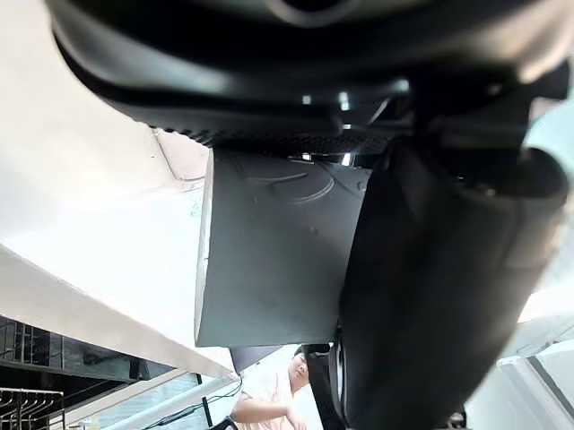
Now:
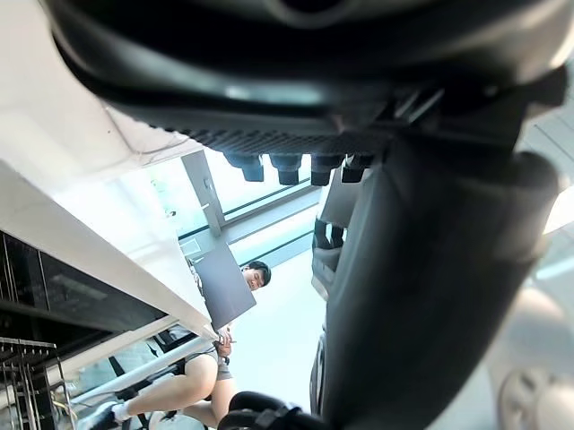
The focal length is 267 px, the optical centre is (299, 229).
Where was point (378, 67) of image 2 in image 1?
on the gripper
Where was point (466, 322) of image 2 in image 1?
on the gripper
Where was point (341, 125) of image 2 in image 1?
on the gripper
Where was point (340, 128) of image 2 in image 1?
on the gripper
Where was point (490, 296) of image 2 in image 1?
on the gripper
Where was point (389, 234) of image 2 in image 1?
moved
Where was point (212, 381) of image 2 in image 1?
out of view
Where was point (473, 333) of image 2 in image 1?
on the gripper
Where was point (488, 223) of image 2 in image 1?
on the gripper
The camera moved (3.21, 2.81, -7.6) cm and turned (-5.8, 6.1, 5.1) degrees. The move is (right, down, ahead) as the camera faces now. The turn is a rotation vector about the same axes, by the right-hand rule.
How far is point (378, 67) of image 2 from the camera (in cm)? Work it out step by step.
In image 1: it moves with the camera, so can't triangulate
Depth ≈ 4.6 cm
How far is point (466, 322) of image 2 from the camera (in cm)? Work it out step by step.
In image 1: it moves with the camera, so can't triangulate
Depth ≈ 7.2 cm
